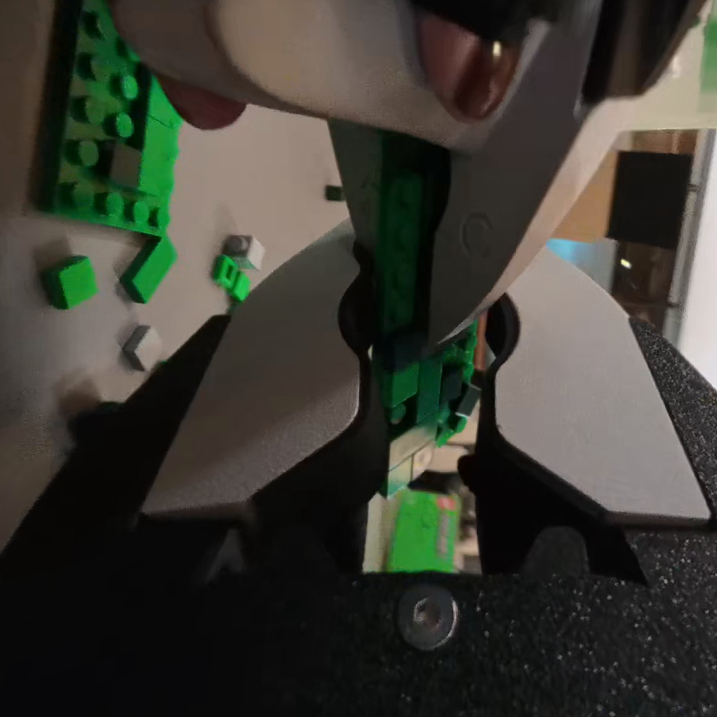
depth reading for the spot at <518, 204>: 74 mm
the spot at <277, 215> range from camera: 194 mm
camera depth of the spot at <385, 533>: 602 mm
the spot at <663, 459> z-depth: 67 mm
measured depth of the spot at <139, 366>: 128 mm
